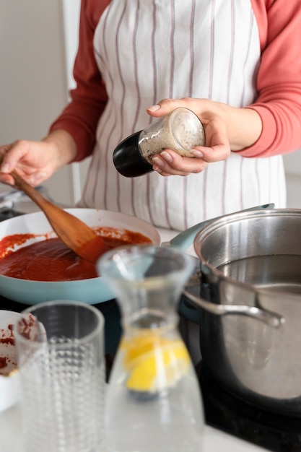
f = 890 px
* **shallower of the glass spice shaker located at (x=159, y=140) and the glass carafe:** the glass carafe
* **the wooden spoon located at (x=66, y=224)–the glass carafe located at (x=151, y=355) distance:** 0.53 m
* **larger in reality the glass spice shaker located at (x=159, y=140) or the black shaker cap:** the glass spice shaker
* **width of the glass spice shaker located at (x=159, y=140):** 0.06 m
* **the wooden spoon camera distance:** 1.37 m
